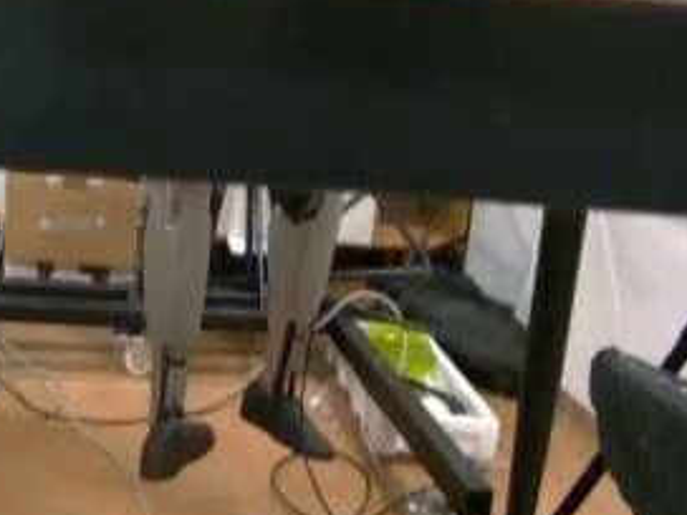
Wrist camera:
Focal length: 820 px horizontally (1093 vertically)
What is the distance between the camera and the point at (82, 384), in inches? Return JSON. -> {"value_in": 73.7}
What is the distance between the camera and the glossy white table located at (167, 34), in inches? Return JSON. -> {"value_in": 7.1}
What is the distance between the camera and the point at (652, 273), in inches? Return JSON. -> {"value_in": 75.9}
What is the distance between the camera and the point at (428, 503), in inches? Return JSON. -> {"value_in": 60.2}
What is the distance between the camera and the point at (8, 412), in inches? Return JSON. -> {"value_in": 67.0}
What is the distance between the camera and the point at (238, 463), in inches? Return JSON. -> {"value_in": 67.8}
